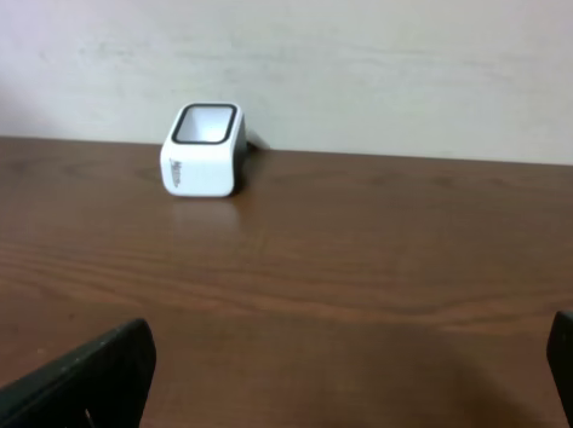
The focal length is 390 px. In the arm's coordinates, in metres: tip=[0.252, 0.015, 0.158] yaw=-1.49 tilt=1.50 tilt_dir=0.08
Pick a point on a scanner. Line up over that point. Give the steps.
Scanner: at (204, 150)
Spot straight below the gripper: below the picture
Offset right in the picture: about -0.165 m
Offset up in the picture: about 0.363 m
Picture right, in the arm's axes = (cos(yaw), sin(yaw)) = (cos(-1.49), sin(-1.49)) = (0.081, -0.997)
Picture up, in the arm's axes = (-sin(yaw), cos(yaw)) = (0.997, 0.081)
Move = offset right * picture right + offset up * picture up = -0.165 * (0.081, -0.997) + 0.363 * (0.997, 0.081) = (0.349, 0.194) m
Goal = tip + move = (0.252, 0.015) + (0.349, 0.194) = (0.601, 0.209) m
Distance to move = sqrt(0.349^2 + 0.194^2) = 0.399 m
Lined up to begin with (within 0.02 m)? 0.399 >= 0.02, so no
